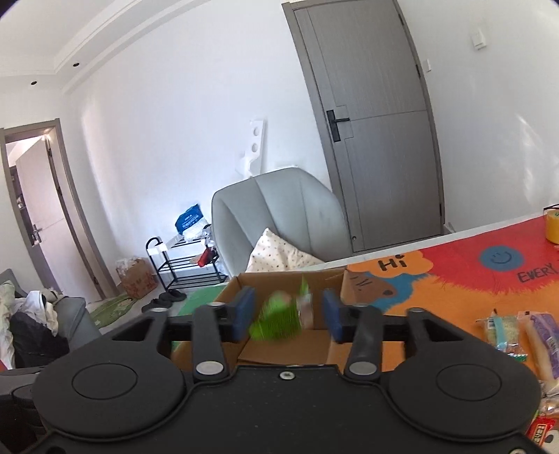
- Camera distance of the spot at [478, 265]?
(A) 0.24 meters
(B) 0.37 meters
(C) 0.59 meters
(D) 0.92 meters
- B
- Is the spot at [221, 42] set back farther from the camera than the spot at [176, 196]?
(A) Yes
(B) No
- B
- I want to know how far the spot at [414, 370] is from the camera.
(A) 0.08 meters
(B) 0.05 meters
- B
